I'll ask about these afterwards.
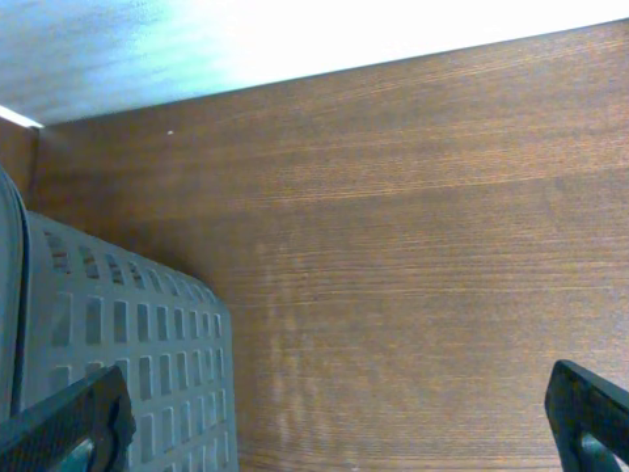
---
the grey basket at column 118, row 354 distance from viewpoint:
28cm
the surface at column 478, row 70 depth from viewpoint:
43cm
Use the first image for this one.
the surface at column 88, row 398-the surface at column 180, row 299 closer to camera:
the surface at column 88, row 398
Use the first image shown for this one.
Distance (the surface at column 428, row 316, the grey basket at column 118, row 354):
26cm
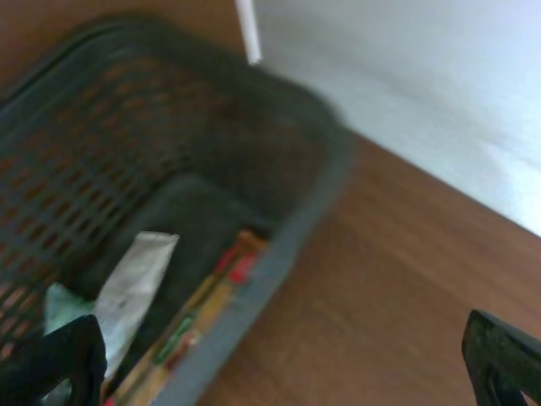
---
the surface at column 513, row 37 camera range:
36cm
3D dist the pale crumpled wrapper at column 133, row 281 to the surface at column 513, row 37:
52cm
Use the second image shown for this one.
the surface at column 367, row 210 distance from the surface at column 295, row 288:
17cm
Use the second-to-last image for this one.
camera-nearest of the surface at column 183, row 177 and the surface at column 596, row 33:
the surface at column 596, row 33
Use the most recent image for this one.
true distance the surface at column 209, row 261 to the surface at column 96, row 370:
42cm
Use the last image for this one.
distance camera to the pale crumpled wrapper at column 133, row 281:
48cm
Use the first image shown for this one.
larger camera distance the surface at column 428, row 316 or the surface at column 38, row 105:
the surface at column 38, row 105
